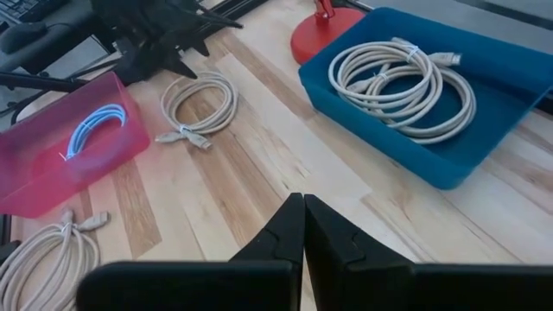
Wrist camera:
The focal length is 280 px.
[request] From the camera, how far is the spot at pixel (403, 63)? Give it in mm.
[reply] Close to 426 millimeters.
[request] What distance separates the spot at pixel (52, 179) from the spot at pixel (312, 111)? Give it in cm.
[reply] Approximately 42.4 centimeters.
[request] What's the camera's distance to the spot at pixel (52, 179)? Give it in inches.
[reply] Somewhere near 17.2 inches.
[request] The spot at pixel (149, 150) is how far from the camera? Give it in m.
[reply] Approximately 0.493 meters.
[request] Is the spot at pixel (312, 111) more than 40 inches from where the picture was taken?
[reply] no
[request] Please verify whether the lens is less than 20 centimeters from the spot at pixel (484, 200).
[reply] no
